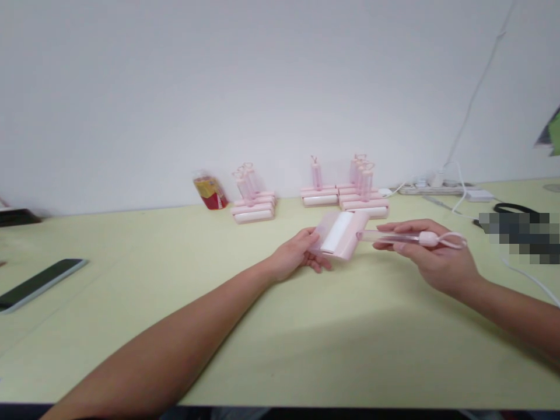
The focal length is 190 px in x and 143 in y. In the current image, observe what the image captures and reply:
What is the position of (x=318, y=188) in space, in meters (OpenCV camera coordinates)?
(0.124, -0.091, 0.591)

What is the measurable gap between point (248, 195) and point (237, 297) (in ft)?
1.158

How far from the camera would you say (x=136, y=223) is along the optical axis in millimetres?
651

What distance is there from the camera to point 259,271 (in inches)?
11.86

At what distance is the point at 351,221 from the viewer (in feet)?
1.037

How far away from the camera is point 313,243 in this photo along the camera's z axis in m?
0.322

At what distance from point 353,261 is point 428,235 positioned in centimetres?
18.1

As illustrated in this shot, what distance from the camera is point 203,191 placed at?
66.4cm

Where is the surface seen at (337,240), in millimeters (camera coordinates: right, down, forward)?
(95, 66, 303)

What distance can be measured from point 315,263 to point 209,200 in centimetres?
48.8

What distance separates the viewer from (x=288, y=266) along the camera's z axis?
0.304 meters

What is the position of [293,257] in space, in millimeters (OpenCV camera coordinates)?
(23, 102, 304)

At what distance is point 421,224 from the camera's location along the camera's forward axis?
220mm

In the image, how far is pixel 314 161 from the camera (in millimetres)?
540

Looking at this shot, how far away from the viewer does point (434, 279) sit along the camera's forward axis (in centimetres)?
19.3
